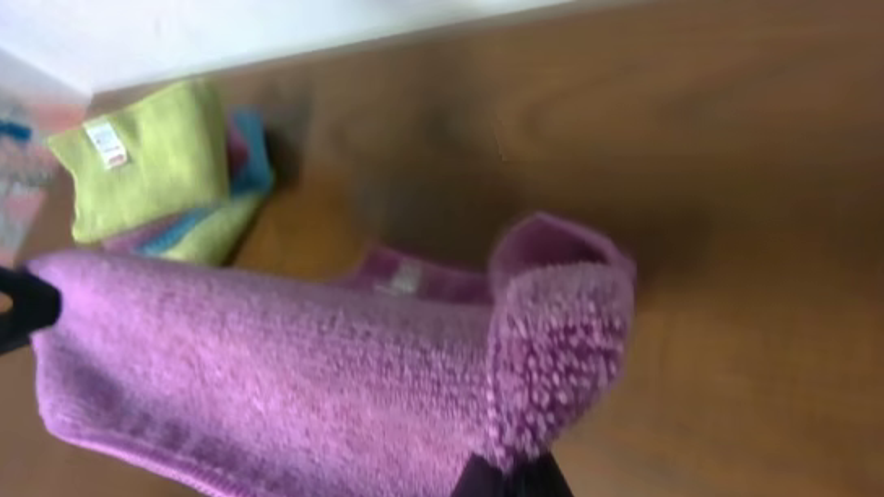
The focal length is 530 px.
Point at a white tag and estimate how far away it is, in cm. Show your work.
Position in the image: (101, 132)
Edge pixels: (96, 124), (119, 165)
Size in pixels = sqrt((119 - 96)**2 + (165 - 124)**2) = 47 px
Real size ~ 4.1 cm
Depth = focal length * real size / size in pixels = 530 * 4.1 / 47 = 46.2 cm
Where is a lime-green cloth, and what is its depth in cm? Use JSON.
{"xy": [169, 181], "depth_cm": 44.3}
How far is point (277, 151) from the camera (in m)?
0.522
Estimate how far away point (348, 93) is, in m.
0.497
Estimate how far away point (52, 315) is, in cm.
20.5
